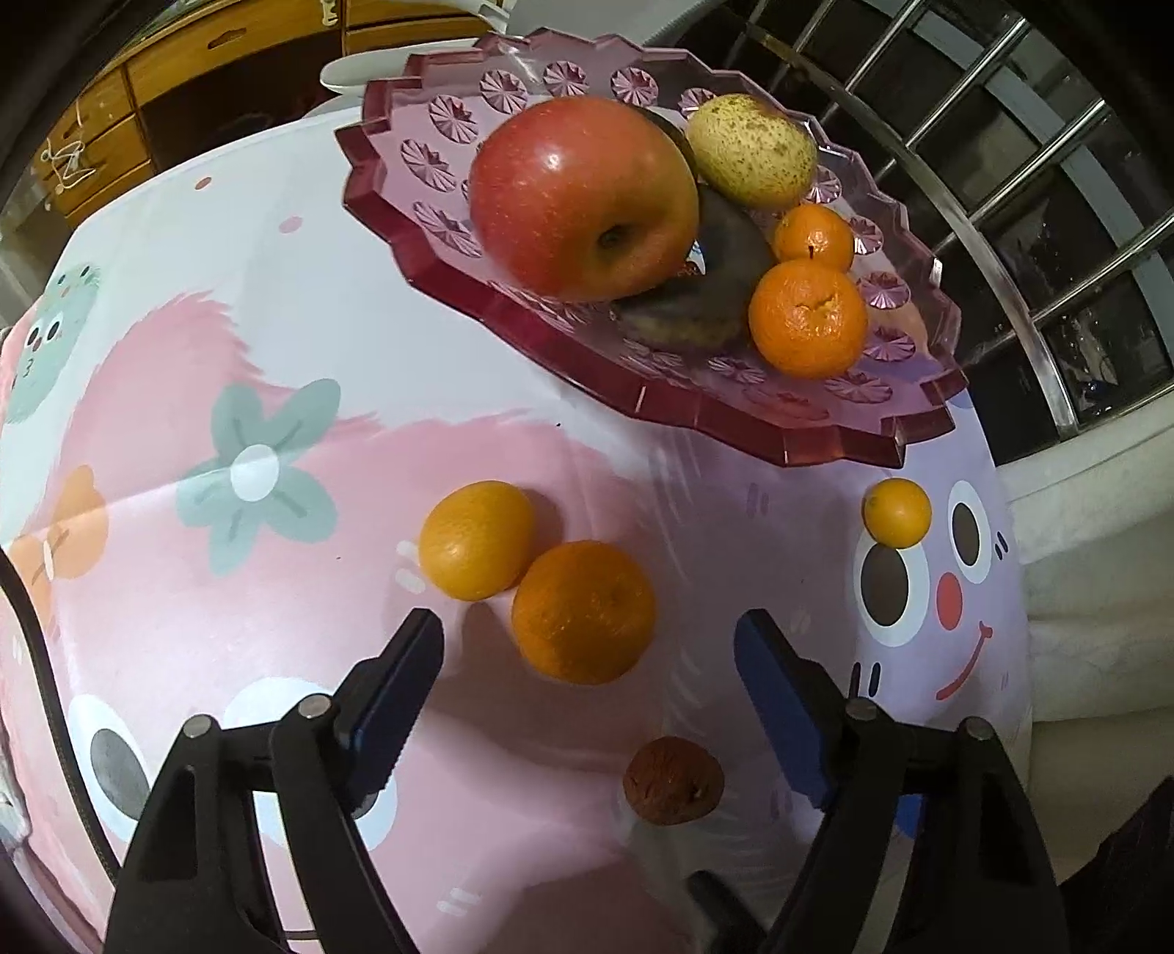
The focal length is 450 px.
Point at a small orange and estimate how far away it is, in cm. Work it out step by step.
Position in the image: (585, 601)
Edge pixels: (570, 681), (598, 542)
Apparent size = √((598 - 570)² + (681 - 542)²) = 142 px
True size ≈ 3.8 cm
Distance = focal length × true size / apparent size = 450 × 3.8 / 142 = 12.0 cm
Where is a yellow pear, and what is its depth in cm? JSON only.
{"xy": [752, 153], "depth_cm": 15.1}
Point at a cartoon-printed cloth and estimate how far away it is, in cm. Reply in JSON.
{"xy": [242, 415], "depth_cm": 13.1}
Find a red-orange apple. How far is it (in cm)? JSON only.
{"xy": [580, 194], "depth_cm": 9.2}
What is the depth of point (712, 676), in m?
0.148
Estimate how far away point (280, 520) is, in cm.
12.7
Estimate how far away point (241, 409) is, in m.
0.131
